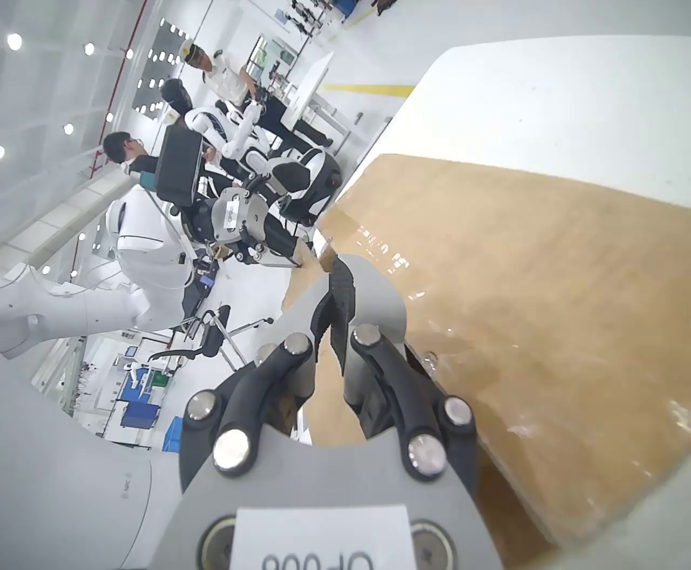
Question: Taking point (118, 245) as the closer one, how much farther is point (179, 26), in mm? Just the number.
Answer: 4711

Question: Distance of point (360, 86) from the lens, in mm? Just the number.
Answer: 2858

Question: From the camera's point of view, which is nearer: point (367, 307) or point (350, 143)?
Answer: point (367, 307)

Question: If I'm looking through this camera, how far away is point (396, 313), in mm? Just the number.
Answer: 95

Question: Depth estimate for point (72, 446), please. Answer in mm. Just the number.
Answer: 357

